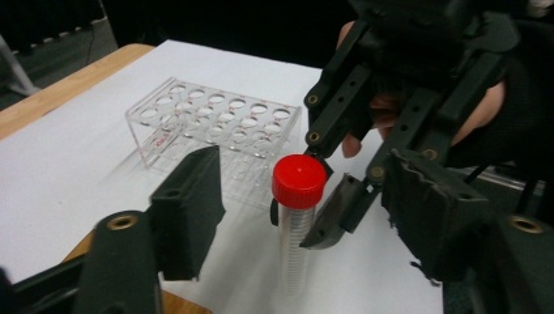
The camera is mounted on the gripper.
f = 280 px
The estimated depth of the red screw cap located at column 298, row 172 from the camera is 0.111 m.
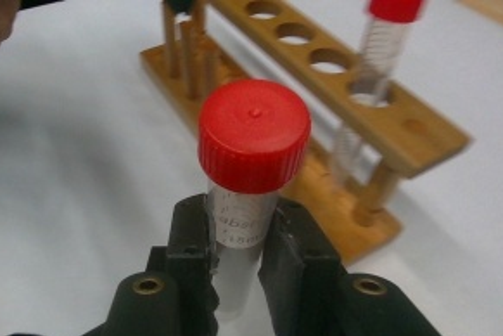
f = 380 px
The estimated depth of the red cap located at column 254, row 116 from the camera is 0.057 m.
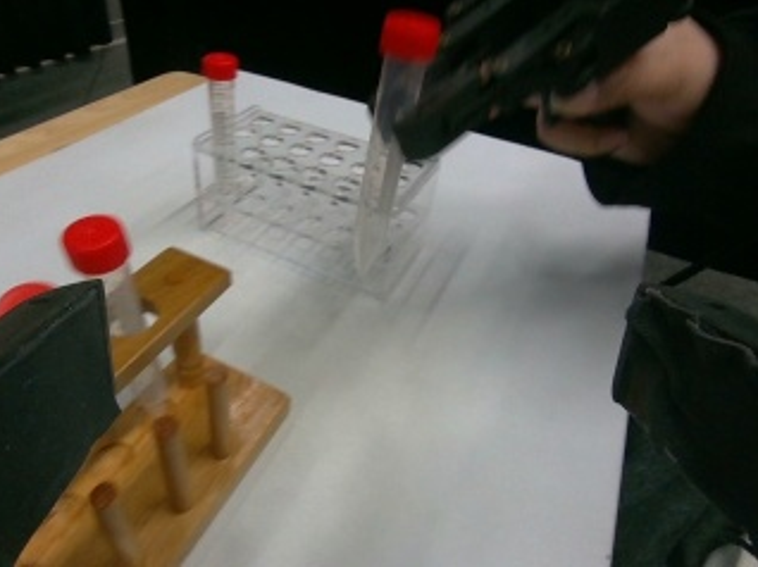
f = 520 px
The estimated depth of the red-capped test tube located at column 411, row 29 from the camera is 0.186 m.
